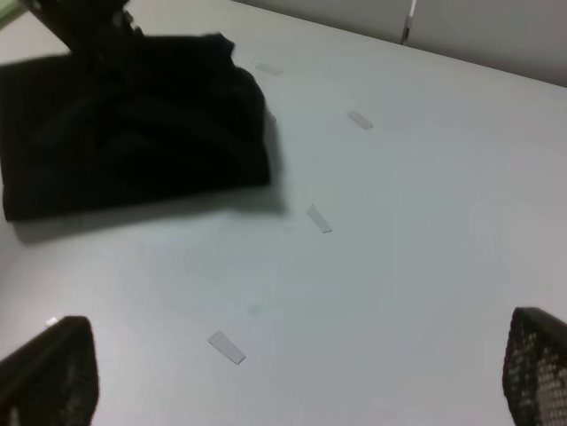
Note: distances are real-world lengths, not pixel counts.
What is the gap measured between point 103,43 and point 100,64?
0.022 metres

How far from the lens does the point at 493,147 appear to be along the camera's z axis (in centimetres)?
55.2

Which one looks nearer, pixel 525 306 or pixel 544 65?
pixel 525 306

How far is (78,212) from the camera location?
0.466m

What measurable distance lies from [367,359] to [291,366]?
0.182 feet

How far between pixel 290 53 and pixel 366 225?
268 millimetres

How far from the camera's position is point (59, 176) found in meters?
0.456

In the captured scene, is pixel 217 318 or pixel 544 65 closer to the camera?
pixel 217 318

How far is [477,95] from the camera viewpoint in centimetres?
60.8

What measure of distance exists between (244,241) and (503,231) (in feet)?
0.751

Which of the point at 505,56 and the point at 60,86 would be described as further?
the point at 505,56

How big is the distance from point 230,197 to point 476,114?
0.287 meters

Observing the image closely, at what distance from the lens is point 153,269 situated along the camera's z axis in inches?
17.15

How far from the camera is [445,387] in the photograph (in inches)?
15.18

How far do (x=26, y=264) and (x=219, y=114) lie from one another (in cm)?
20.1

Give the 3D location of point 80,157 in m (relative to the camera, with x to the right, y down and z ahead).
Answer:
(-0.172, -0.047, 0.456)

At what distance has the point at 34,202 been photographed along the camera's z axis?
0.457 meters

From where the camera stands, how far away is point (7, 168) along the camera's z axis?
463 millimetres

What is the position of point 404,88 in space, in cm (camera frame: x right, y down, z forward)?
(13.4, -14.1, 61.0)

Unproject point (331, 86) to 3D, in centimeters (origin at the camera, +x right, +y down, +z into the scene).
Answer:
(5.2, -14.2, 60.6)

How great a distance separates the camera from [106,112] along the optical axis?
460mm
